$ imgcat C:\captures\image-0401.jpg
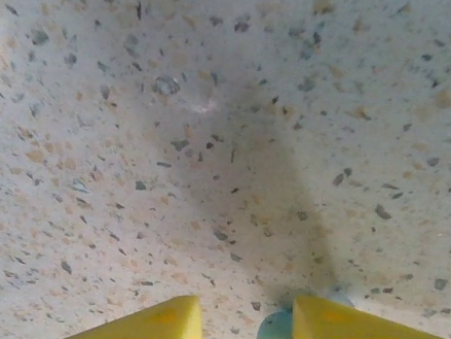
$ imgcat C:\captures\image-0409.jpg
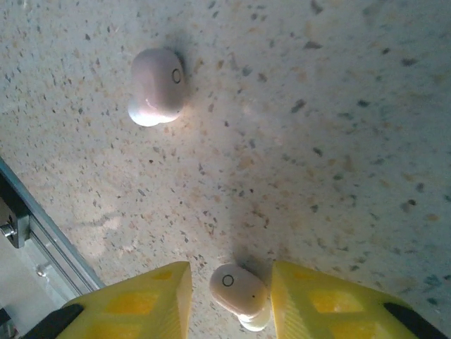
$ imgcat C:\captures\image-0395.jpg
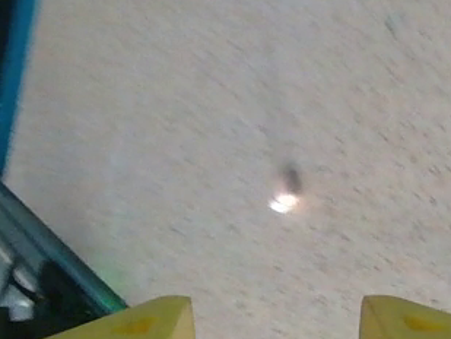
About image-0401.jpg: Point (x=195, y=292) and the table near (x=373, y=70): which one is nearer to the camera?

The table near (x=373, y=70)

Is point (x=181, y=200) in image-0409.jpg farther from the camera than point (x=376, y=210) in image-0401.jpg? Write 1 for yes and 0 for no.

1

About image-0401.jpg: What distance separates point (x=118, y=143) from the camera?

Around 9.5 centimeters

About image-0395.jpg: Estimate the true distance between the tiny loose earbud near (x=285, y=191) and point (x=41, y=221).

Around 35.5 centimeters

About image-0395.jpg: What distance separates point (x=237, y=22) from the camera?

Around 41.0 centimeters

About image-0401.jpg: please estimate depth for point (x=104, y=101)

Around 9.0 centimeters

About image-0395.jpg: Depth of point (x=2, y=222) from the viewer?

Around 70.2 centimeters

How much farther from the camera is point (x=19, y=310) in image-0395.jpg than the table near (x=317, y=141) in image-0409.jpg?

55.8 centimeters

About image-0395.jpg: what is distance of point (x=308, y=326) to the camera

Around 36.6 centimeters

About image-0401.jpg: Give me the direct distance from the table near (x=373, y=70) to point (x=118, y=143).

Around 5.8 centimeters

